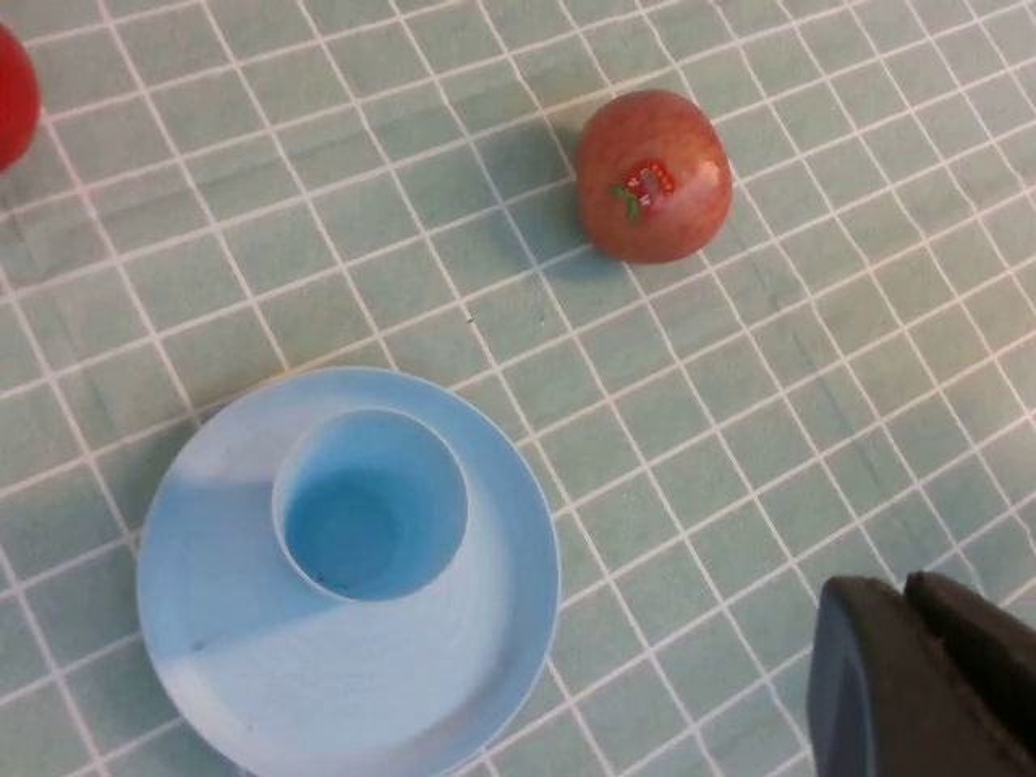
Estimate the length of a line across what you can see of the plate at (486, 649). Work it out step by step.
True span ≈ 18.2 cm
Edge pixels: (136, 572), (559, 572)
Span in pixels = 559 − 136 = 423 px
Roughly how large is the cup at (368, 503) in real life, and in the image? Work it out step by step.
True span ≈ 7.3 cm
Edge pixels: (307, 442), (438, 572)
Span in pixels = √((438 − 307)² + (572 − 442)²) = 185 px
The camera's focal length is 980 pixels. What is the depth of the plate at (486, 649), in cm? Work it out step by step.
Depth = focal length × true span / span in pixels = 980 × 18.2 / 423 = 42.2 cm
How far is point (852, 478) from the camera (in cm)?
52.4
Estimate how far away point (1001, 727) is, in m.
0.083
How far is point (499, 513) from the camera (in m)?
0.459
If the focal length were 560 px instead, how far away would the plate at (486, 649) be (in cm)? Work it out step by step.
Depth = focal length × true span / span in pixels = 560 × 18.2 / 423 = 24.1 cm
